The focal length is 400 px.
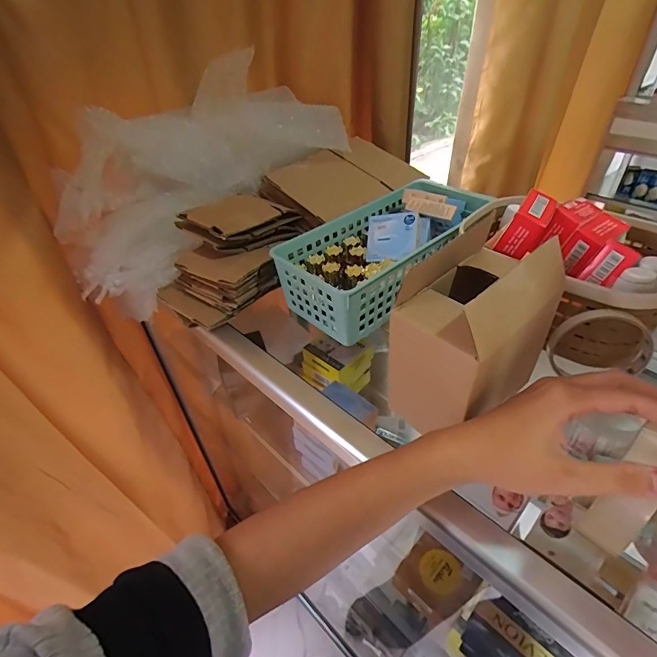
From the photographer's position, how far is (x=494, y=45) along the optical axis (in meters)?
0.883

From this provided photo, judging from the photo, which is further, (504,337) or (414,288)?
(414,288)

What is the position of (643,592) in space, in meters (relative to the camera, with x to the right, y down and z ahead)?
(0.327, 0.274, 0.416)

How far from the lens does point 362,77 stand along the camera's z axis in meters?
0.743

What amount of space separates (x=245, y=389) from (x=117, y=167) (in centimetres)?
37.1

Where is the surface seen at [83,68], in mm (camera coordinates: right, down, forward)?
(-308, -328, 505)

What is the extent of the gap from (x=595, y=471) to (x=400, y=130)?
2.262 ft

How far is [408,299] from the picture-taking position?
0.324 meters

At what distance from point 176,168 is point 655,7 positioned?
4.920ft

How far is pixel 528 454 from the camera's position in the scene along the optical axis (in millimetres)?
247

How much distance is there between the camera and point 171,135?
58.8cm

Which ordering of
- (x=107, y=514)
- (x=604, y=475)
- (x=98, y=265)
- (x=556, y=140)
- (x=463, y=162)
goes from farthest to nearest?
(x=556, y=140) → (x=463, y=162) → (x=107, y=514) → (x=98, y=265) → (x=604, y=475)

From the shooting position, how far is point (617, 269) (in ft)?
1.259

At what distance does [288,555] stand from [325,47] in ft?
2.519

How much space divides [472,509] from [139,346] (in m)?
0.651

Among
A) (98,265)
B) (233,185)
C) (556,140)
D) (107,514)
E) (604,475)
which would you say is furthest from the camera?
(556,140)

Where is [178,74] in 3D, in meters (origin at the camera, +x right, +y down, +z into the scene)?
(-0.226, -0.381, 0.603)

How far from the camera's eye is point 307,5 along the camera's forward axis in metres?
0.638

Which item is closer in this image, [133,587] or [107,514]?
[133,587]

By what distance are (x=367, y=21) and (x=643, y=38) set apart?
42.91 inches

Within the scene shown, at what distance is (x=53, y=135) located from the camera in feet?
1.777

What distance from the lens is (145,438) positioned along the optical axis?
83.3 cm
